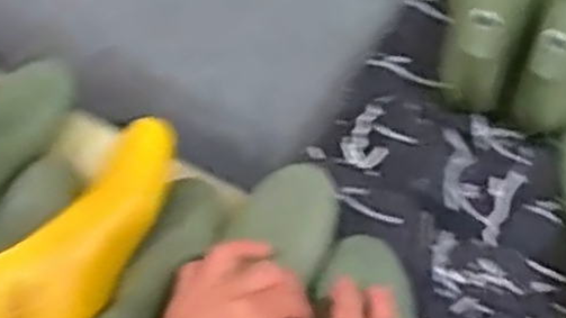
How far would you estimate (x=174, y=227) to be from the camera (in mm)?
654

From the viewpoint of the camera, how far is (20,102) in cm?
72.1

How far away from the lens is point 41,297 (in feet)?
2.019

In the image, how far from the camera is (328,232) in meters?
0.630

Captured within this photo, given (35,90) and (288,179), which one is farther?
(35,90)

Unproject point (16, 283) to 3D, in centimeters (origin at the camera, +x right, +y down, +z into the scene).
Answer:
(-17.2, 8.1, 60.9)

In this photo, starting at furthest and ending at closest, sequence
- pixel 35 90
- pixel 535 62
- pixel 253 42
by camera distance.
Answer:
1. pixel 253 42
2. pixel 35 90
3. pixel 535 62

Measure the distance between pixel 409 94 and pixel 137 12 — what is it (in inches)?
11.51

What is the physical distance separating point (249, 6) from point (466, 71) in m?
0.275

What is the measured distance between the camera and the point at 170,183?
0.680 metres

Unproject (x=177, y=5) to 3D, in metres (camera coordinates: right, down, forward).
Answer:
(-0.099, -0.146, 0.852)

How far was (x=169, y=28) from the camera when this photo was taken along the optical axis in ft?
2.765

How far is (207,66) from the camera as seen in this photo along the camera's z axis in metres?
0.826

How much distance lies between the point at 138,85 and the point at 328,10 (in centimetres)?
18.4

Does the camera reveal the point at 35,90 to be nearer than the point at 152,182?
No

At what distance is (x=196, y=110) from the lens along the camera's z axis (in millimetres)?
804

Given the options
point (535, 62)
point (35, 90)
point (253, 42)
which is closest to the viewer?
point (535, 62)

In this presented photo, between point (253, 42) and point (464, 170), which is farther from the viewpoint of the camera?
point (253, 42)

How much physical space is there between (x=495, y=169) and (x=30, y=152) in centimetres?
35.5

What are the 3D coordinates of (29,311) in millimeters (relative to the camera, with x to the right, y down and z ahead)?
(-164, 100, 612)

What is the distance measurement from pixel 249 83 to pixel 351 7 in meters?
0.119

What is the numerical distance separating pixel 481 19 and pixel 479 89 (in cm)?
5.2

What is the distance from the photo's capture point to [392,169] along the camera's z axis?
0.676 meters
